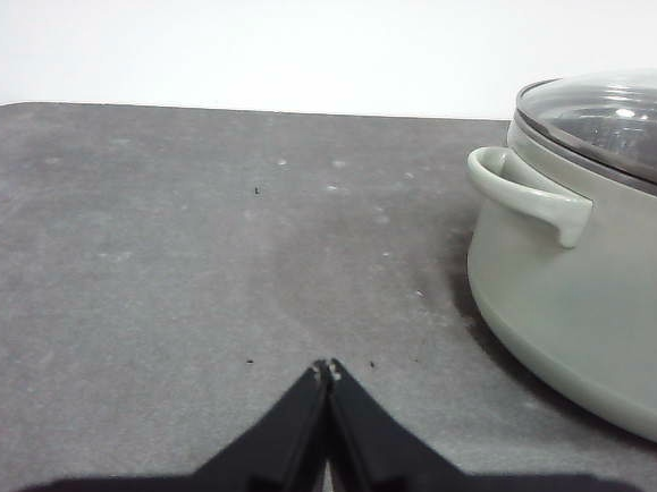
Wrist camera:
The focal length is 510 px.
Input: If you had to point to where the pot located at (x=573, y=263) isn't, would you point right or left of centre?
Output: left
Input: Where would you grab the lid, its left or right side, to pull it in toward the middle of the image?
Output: left
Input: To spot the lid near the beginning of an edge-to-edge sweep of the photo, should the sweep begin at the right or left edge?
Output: right
